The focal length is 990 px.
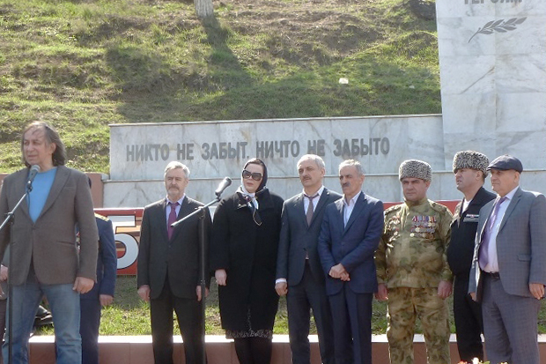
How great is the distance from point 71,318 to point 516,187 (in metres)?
3.09

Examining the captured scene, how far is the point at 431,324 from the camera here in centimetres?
709

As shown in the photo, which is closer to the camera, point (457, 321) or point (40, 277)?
point (40, 277)

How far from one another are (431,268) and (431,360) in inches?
26.0

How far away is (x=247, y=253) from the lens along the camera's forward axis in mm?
7596

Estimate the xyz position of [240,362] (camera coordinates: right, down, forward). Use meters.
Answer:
(-0.24, 1.37, 7.48)

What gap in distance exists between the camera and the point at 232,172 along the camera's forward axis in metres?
13.0

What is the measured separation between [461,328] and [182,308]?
2.11 metres

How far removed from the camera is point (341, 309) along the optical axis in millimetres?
7221

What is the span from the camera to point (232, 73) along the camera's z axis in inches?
786

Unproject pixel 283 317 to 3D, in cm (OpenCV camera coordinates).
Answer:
(9, 122, 888)

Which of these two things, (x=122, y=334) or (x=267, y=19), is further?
(x=267, y=19)

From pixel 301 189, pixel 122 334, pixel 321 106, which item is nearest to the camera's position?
pixel 122 334

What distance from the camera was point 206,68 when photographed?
20.2 meters

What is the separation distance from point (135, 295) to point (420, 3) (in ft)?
48.9

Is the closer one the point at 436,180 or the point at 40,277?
the point at 40,277

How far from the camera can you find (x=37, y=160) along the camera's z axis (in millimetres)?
6129

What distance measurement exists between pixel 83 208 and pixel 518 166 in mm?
2906

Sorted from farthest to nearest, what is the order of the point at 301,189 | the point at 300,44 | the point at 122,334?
1. the point at 300,44
2. the point at 301,189
3. the point at 122,334

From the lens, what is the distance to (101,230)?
781 cm

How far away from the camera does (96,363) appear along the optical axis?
7661 mm

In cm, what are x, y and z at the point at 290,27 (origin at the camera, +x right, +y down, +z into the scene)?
(39, -351, 2248)

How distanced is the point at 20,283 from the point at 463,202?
319cm
